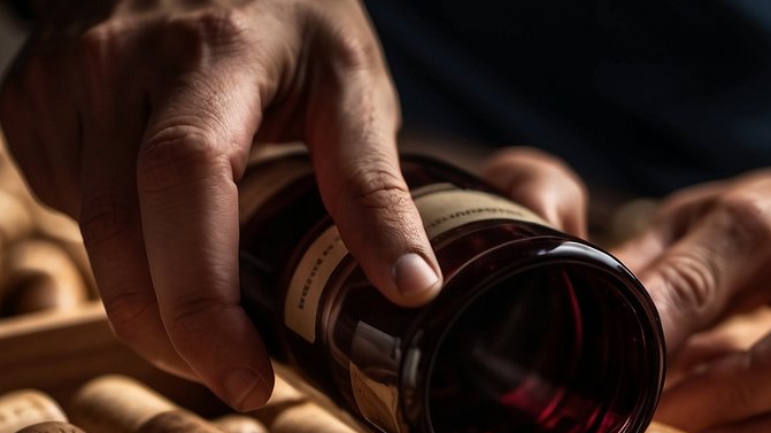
camera to the dark wine bottle distance pls
Answer in centimetres. Reply in plain English. Answer: Roughly 61.6 cm.
